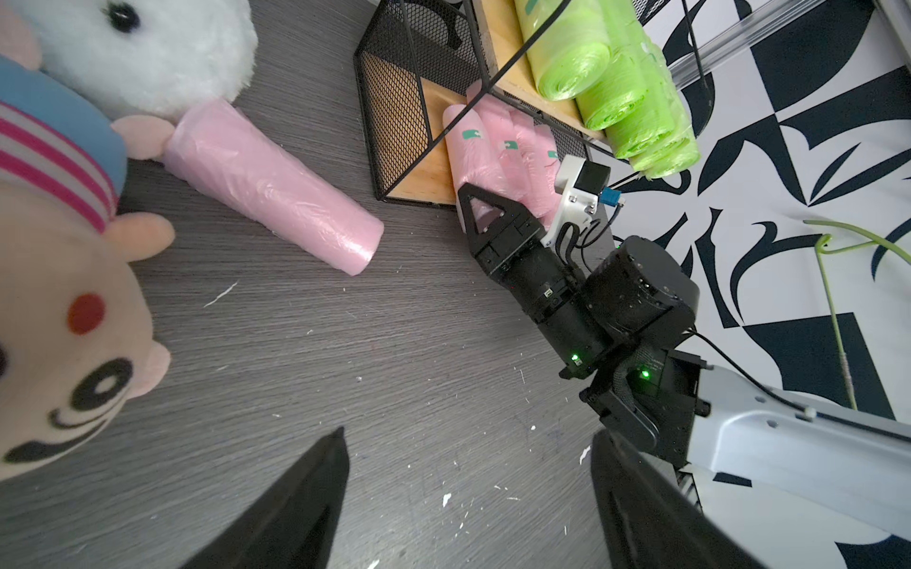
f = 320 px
Swiping on a touchscreen showing this image from the plush doll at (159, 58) straight over to the green roll at (571, 54), would the swipe go right or left? -> Right.
For someone facing the lens head-on, which arm, left or right, could reach the plush doll without crossing their body? -> Right.
If the picture were mirrored top-to-bottom, would the plush doll then sit nearer the bottom edge than the pink roll at (219, 152)? -> Yes.
In a NumPy image array indexed as img[row, col] with row 0 at the top, is the row index of the plush doll larger than that of the pink roll at (219, 152)? -> No.
If the green roll at (571, 54) slid steadily rightward across the picture while the pink roll at (219, 152) stayed put, would their side-to-side gap shrink at first? -> No.
